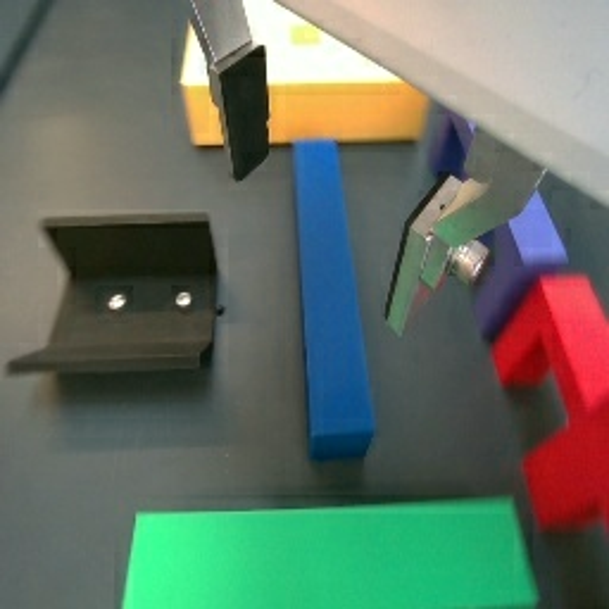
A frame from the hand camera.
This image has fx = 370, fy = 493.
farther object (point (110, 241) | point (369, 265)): point (369, 265)
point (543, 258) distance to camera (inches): 9.1
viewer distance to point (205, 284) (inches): 11.6
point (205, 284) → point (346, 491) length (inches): 6.2
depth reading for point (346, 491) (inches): 9.2
